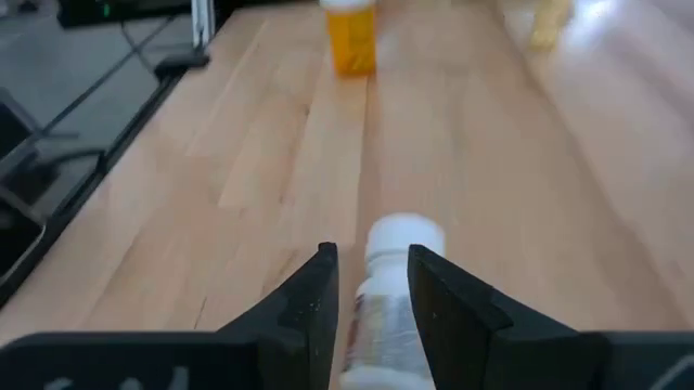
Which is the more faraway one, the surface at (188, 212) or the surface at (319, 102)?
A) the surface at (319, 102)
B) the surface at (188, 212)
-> A
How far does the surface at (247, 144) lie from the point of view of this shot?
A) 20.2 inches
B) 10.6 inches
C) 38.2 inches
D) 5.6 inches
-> B
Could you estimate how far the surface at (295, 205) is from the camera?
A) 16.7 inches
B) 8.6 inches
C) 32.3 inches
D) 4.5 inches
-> B
